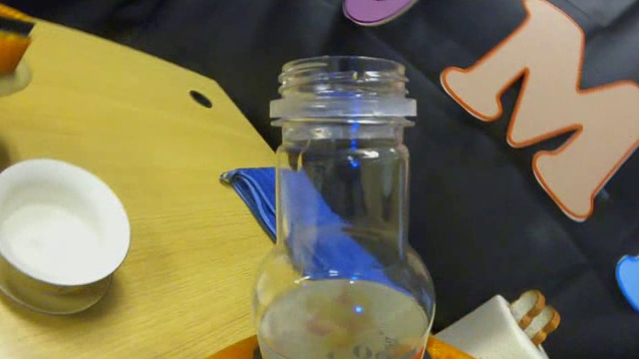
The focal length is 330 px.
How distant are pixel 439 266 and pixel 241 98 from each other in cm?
59.1

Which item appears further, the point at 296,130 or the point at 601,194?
the point at 601,194

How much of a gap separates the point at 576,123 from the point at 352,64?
0.54 m

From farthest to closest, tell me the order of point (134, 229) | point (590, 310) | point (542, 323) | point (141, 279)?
point (590, 310) > point (542, 323) > point (134, 229) > point (141, 279)

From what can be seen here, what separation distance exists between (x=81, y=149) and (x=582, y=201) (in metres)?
0.71

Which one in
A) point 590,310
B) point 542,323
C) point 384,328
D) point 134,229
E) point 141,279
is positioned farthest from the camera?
point 590,310

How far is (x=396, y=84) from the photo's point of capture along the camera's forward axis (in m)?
0.08

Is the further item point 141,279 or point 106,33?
point 106,33

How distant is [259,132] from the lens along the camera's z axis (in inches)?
28.03

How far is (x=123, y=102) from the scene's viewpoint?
0.42m

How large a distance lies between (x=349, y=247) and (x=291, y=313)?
0.090 feet

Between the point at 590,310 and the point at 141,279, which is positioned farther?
the point at 590,310

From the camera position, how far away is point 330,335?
7.7 cm

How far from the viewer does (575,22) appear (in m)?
0.39

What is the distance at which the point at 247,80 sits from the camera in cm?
70.4

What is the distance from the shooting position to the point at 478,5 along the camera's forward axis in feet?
1.56

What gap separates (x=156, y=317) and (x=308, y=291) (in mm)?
187

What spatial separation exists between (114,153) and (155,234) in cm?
13.2

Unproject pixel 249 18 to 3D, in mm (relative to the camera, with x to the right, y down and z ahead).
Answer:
(-160, -400, 608)

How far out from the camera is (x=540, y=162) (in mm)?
435

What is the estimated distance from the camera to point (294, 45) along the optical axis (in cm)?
64.0

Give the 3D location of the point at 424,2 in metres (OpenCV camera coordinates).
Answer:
(0.198, -0.408, 0.525)

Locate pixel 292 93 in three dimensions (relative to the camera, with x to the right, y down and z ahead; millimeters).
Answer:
(-8, -27, 84)
